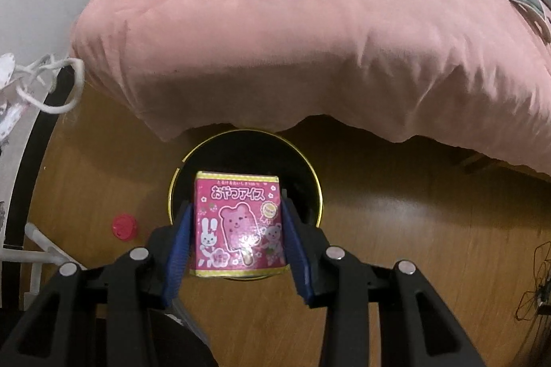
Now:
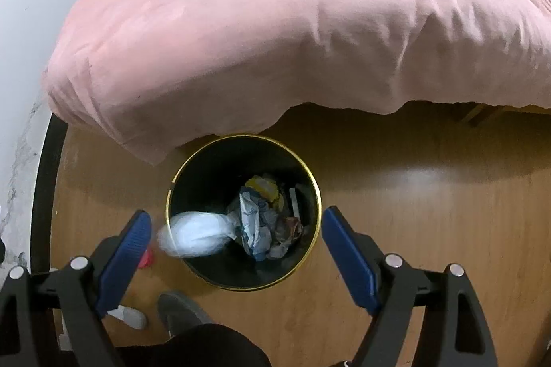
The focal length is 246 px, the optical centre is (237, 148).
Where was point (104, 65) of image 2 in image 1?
[146, 31]
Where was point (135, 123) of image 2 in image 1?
[163, 95]
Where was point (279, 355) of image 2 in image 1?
[243, 350]
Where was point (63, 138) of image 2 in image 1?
[67, 94]
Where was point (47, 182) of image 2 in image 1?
[42, 135]
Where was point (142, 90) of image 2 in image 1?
[184, 65]
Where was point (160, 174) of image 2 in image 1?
[163, 150]
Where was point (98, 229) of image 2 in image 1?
[86, 192]
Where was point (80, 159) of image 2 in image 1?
[81, 118]
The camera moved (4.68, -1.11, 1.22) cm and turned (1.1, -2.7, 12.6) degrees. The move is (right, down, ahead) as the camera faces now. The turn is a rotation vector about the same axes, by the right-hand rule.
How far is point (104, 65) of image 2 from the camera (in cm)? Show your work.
In image 1: (146, 31)
Lens distortion: too large to triangulate
Depth by eye ~ 30.7 cm
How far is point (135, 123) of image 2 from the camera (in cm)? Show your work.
In image 1: (163, 95)
Lens distortion: too large to triangulate
Depth by eye ~ 35.9 cm
